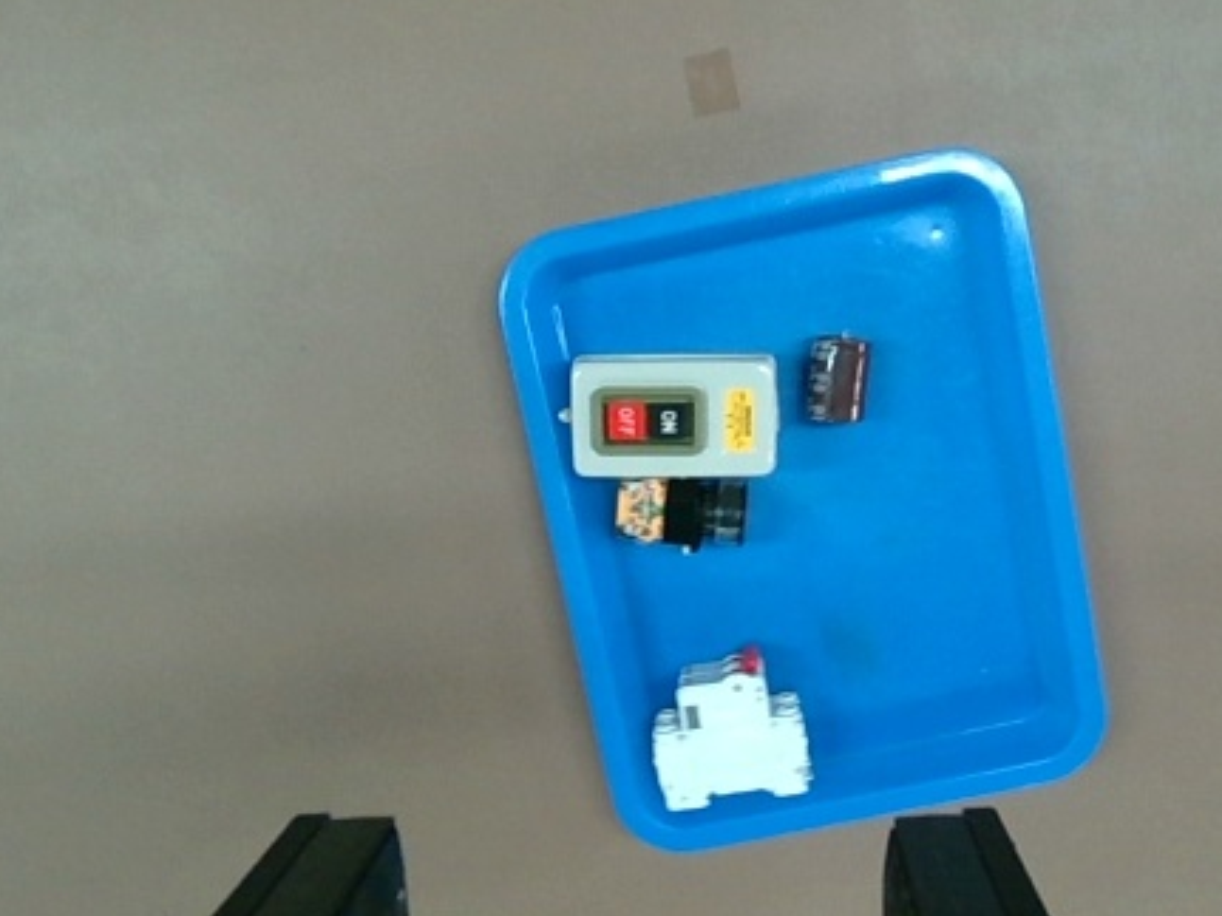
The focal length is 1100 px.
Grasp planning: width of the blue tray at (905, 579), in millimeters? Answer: 259 mm.
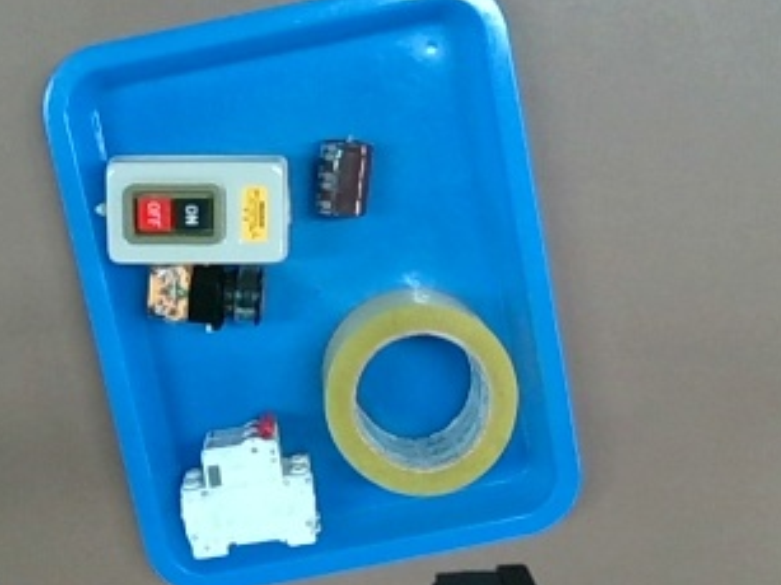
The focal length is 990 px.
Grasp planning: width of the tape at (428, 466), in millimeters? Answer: 108 mm.
